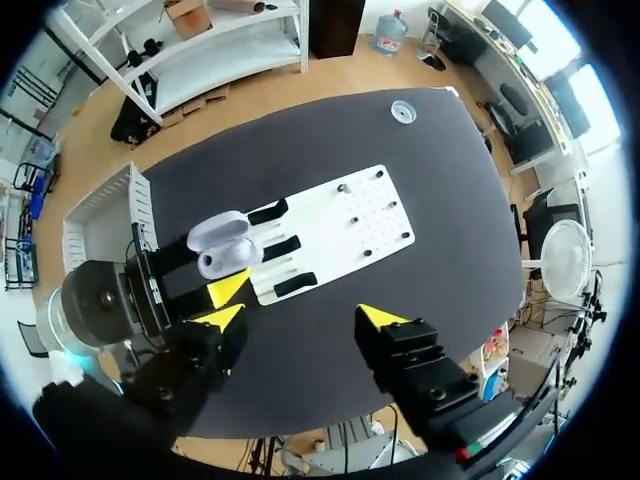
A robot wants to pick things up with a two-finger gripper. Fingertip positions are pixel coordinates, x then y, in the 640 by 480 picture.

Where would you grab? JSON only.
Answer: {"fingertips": [[290, 270], [300, 294]]}

